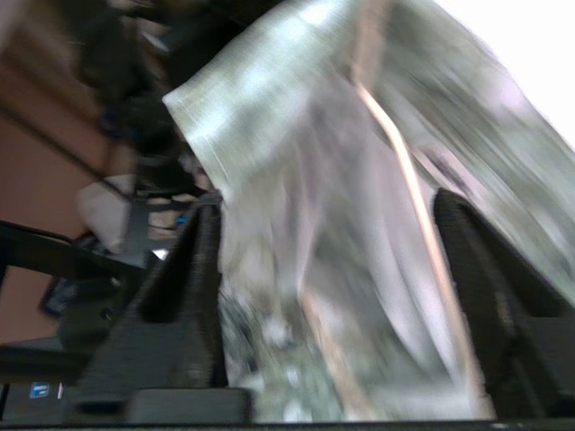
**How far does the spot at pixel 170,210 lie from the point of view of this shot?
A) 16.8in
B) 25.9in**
B

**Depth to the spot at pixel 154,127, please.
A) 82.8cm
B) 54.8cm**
B

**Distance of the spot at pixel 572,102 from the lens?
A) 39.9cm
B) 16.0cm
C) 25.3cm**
A

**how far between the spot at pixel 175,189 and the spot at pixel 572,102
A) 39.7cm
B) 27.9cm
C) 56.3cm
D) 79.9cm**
C

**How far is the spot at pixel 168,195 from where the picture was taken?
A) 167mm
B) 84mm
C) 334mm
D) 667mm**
D

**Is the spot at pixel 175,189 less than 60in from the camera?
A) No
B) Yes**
B

